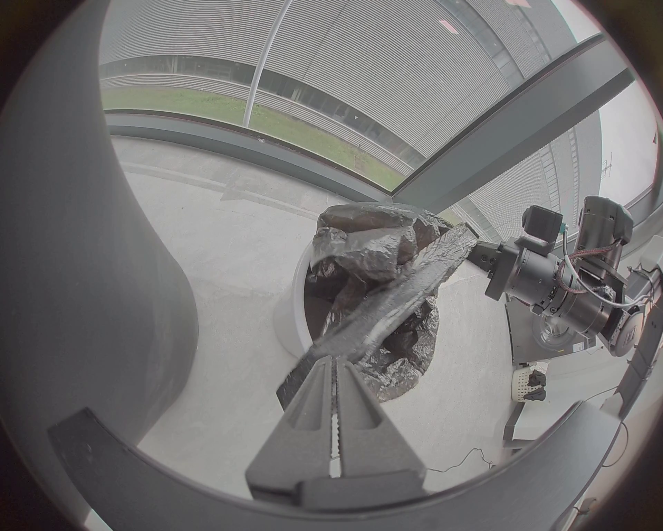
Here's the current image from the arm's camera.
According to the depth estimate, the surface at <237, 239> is 37.9cm from the camera.
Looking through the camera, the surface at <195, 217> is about 34.3cm away.
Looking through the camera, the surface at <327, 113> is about 40.9cm away.
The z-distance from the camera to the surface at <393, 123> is 42.3cm.
